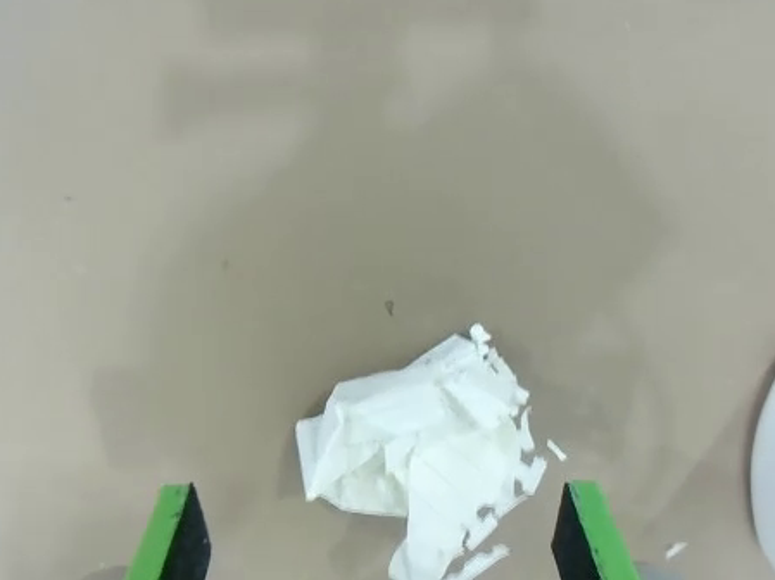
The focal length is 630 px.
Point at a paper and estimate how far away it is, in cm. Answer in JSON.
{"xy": [423, 442], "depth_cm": 16.1}
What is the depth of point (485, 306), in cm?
16.3
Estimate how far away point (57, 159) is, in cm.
13.3
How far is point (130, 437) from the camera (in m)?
0.166
